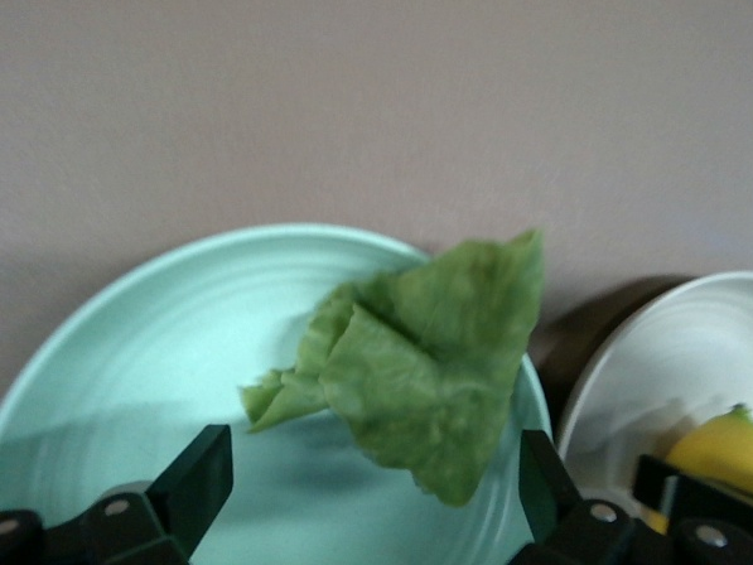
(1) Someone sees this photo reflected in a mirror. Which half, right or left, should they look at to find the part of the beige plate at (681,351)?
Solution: left
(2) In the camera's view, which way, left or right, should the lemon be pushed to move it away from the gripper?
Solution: right
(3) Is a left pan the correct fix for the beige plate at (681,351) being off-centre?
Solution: no
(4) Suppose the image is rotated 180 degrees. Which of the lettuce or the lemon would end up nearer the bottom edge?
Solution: the lettuce
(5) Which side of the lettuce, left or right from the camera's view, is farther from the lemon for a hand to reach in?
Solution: left
